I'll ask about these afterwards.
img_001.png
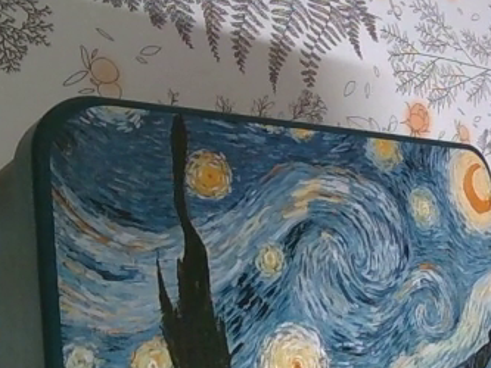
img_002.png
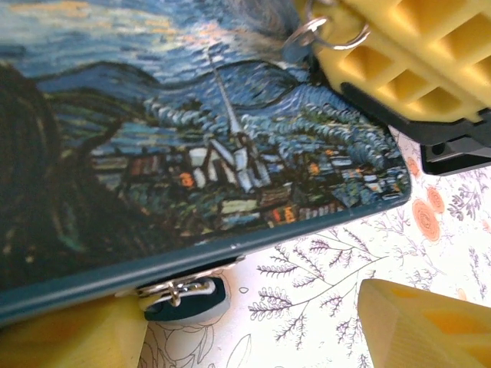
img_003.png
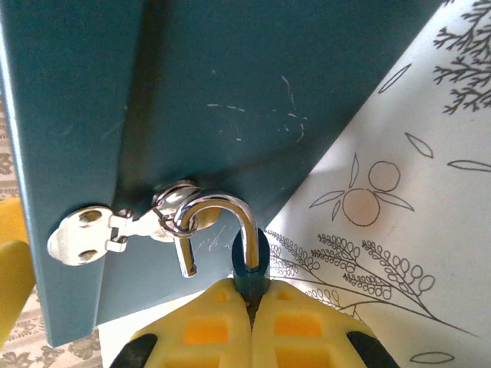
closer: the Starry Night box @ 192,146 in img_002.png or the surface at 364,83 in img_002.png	the Starry Night box @ 192,146 in img_002.png
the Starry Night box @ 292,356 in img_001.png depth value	15 cm
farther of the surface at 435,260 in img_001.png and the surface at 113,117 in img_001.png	the surface at 435,260 in img_001.png
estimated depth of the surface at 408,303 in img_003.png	7 cm
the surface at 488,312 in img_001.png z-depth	20 cm
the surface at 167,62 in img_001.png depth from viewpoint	24 cm
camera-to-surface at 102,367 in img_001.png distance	12 cm
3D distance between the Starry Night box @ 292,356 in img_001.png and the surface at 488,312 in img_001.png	10 cm
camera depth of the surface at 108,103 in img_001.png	13 cm
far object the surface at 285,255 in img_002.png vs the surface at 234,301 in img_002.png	the surface at 285,255 in img_002.png
